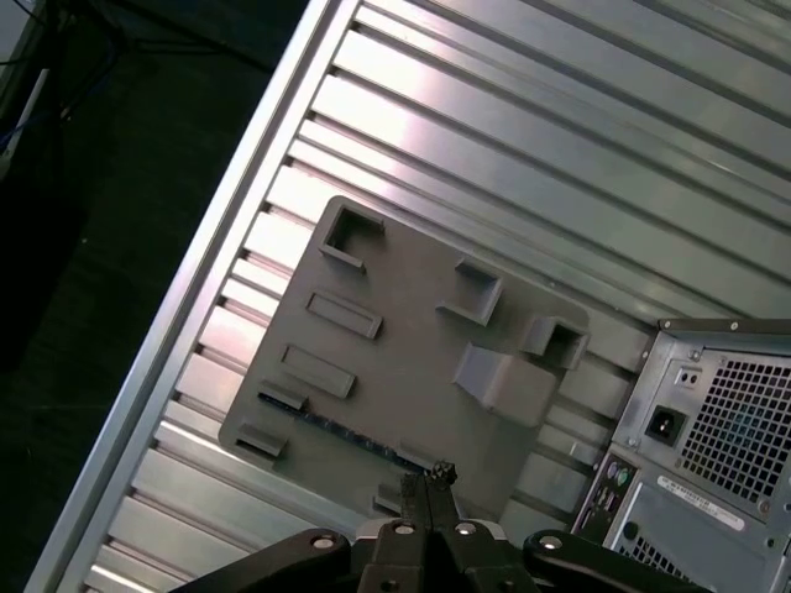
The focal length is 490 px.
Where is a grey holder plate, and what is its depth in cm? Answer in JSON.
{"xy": [402, 357], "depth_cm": 36.6}
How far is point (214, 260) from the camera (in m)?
0.377
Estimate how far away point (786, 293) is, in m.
0.381
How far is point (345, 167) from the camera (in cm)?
38.0
